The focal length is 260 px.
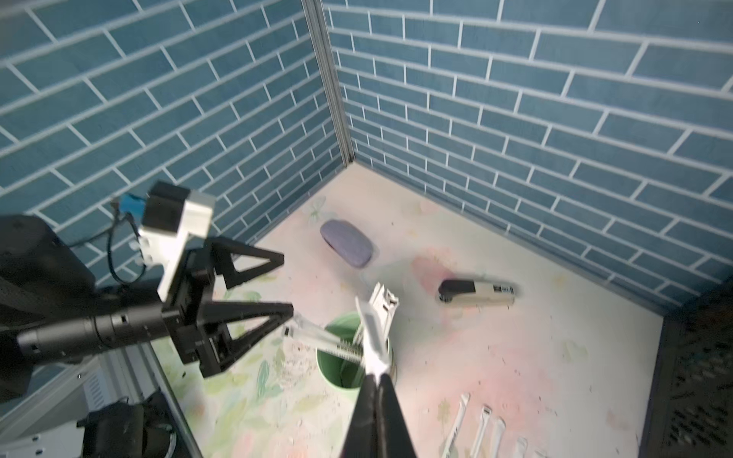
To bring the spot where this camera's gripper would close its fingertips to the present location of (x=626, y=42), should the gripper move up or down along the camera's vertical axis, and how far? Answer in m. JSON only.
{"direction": "up", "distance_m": 0.290}

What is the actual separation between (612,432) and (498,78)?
0.584 meters

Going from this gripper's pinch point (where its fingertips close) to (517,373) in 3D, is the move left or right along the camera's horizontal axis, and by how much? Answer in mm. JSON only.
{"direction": "right", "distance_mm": 266}

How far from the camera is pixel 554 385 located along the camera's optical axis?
1.468 feet

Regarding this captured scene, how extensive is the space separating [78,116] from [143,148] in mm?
89

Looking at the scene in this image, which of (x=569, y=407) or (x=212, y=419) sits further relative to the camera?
(x=212, y=419)

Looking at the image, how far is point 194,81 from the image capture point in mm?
513

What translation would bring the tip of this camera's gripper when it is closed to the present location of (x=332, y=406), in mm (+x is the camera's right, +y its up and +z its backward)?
(-68, -236, -374)

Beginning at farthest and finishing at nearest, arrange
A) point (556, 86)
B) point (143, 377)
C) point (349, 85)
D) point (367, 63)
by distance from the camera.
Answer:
point (349, 85), point (367, 63), point (143, 377), point (556, 86)

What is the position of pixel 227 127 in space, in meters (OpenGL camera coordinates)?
(-0.329, 0.238, -0.596)

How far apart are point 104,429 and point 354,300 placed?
1.368 ft

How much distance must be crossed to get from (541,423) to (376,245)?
44.7 centimetres

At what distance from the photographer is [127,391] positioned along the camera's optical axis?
0.528 metres

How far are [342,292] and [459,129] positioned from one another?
445 millimetres

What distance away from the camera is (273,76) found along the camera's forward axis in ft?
2.040

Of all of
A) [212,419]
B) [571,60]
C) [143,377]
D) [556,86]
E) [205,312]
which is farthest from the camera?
[143,377]

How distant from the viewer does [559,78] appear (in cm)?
41.0

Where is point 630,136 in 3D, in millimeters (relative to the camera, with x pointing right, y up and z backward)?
(391, 143, -386)

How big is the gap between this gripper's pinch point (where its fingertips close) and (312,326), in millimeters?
289

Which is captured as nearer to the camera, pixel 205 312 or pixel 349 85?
pixel 205 312

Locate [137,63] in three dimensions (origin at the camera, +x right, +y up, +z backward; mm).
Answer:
(-402, 280, -445)

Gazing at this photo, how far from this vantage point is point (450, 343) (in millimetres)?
507

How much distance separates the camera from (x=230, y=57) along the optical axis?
541mm

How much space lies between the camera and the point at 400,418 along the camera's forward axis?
2.84 inches

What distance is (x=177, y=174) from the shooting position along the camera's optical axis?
56.1 cm

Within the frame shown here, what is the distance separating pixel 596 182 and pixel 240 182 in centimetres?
77.5

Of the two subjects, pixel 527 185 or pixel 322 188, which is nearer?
pixel 527 185
